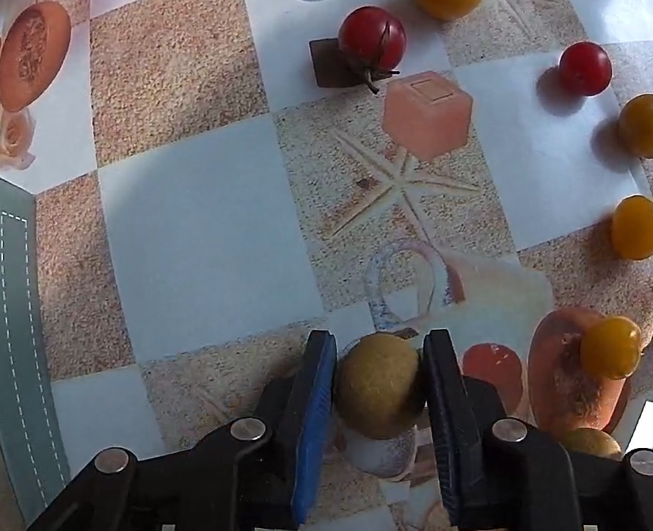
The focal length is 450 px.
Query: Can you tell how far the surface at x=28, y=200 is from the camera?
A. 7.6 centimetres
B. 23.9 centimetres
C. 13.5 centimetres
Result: C
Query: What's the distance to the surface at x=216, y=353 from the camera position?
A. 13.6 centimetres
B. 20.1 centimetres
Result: A
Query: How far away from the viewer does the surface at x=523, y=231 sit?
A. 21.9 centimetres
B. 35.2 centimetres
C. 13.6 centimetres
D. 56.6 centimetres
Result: C
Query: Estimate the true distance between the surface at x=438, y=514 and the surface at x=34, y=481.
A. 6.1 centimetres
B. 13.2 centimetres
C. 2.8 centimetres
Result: B
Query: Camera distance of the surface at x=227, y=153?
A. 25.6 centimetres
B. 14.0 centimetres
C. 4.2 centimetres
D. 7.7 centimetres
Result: B
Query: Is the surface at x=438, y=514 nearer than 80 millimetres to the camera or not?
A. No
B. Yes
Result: A
